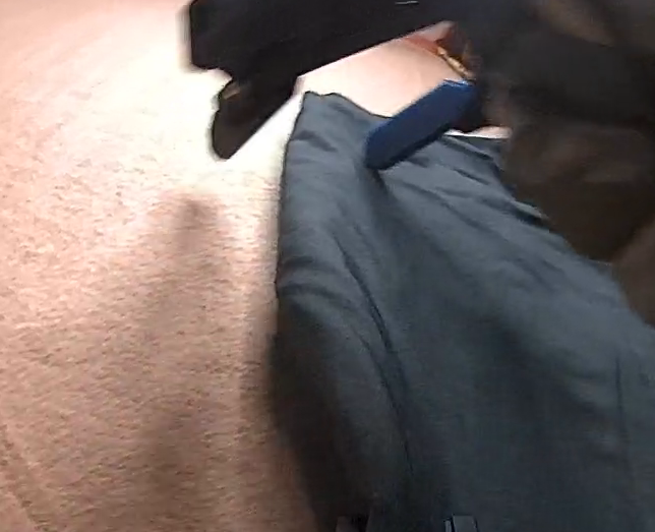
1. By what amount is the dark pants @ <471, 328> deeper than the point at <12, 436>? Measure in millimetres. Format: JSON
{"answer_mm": 70}
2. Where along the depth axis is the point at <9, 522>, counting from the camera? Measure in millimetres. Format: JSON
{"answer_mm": 100}
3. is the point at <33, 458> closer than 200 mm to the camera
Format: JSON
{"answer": true}
